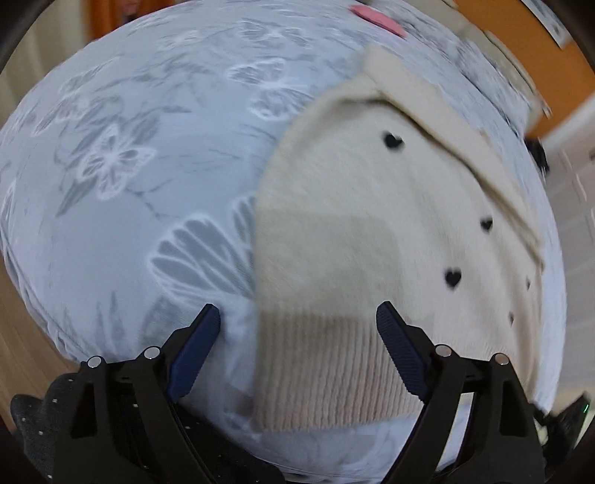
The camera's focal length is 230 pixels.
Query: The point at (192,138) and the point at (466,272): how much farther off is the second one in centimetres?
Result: 2.5 centimeters
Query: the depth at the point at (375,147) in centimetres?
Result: 18.1 centimeters
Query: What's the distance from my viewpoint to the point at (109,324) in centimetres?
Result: 8.9 centimeters
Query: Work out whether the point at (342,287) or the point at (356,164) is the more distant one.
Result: the point at (356,164)
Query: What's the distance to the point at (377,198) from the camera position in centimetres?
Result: 16.2 centimeters
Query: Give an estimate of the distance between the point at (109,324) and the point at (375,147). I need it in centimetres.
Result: 23.4 centimeters
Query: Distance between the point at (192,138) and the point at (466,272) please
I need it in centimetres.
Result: 25.5 centimeters
